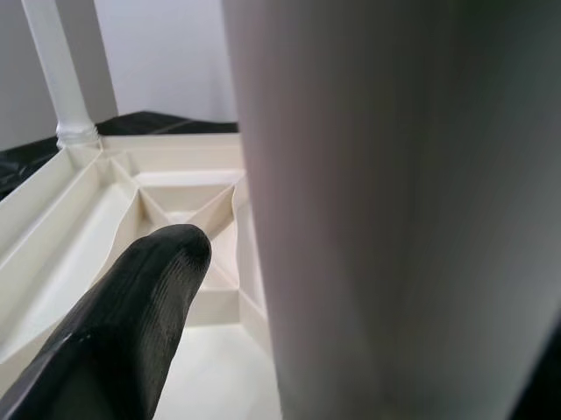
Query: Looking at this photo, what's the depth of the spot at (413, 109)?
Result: 10.2 centimeters
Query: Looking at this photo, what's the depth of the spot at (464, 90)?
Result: 10.2 centimeters
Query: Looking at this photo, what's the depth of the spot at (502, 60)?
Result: 9.4 centimeters
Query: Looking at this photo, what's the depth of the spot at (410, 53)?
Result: 9.8 centimeters
